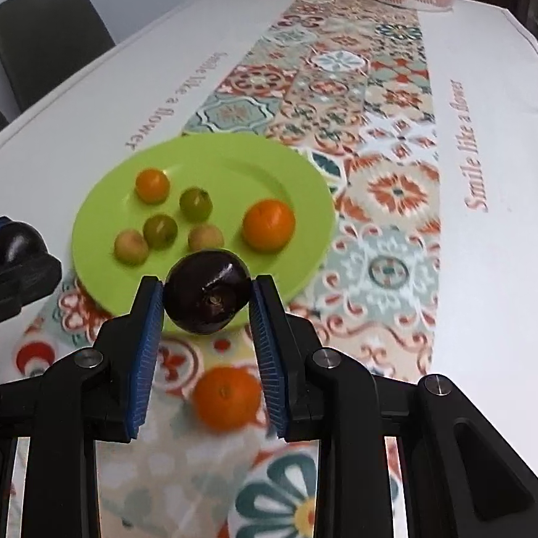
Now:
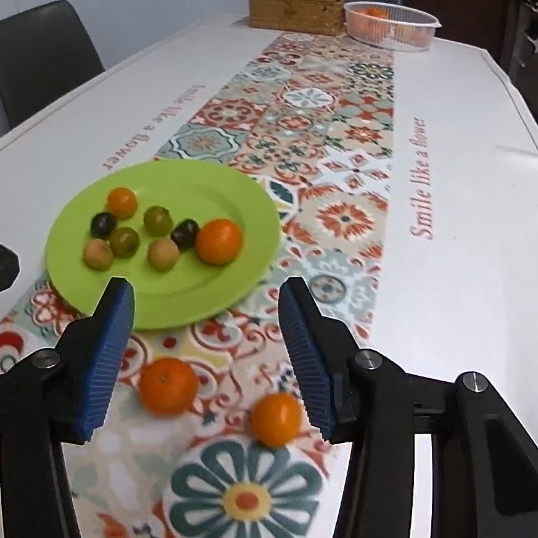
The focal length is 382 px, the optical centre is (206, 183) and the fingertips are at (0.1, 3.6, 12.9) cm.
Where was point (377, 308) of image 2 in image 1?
[441, 291]
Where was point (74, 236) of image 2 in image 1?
[102, 227]
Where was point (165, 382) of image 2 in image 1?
[225, 396]
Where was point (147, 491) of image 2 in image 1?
[209, 514]
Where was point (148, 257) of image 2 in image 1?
[189, 247]
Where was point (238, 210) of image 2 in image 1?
[283, 187]
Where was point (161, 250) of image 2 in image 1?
[204, 238]
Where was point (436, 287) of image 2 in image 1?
[496, 264]
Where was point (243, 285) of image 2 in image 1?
[301, 273]
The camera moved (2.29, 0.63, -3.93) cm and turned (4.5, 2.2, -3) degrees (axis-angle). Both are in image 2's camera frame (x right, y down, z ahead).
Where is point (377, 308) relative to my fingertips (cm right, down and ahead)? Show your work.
Match in image 1: (441, 291)
Lens distortion: too large to triangulate
Estimated depth ~ 27.6 cm
Right of the camera ~ 14.0 cm
Down from the camera ~ 10.2 cm
Offset = (right, down, depth) - fingertips = (14.0, 10.2, 27.6) - (0.1, 3.6, 12.9) = (13.9, 6.6, 14.7) cm
Between the fingers? no
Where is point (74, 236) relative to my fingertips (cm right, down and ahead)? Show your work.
Match in image 1: (102, 227)
Lens distortion: too large to triangulate
Estimated depth ~ 35.4 cm
Right of the camera ~ -12.8 cm
Down from the camera ~ 5.2 cm
Offset = (right, down, depth) - fingertips = (-12.8, 5.2, 35.4) - (0.1, 3.6, 12.9) = (-12.9, 1.6, 22.5) cm
Between the fingers? no
